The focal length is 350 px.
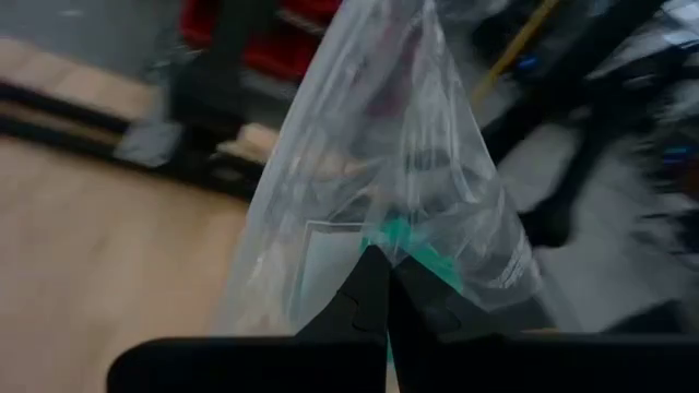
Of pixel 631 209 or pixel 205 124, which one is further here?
pixel 631 209

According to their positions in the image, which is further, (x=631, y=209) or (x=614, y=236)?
(x=631, y=209)

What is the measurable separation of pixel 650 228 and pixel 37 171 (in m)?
4.830

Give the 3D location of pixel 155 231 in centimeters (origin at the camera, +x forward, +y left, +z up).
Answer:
(41.1, 22.9, -3.8)

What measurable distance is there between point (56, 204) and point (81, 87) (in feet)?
0.702

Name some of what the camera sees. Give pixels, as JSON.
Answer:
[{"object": "clear plastic bag", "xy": [381, 187]}]

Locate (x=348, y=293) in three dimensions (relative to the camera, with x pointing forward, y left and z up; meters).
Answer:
(0.072, 0.001, -0.019)

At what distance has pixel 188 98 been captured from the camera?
38.7cm

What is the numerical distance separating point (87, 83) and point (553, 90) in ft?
2.097

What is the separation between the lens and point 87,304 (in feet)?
1.084

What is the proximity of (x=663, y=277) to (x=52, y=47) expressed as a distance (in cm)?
489.4

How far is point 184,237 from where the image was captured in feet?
1.394

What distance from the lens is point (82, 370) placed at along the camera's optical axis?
0.977 ft

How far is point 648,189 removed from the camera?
379.3cm

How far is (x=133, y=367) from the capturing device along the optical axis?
35 mm

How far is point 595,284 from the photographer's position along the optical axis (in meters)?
2.603

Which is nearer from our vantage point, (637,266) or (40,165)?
(40,165)

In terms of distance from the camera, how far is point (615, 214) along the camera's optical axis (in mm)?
3835
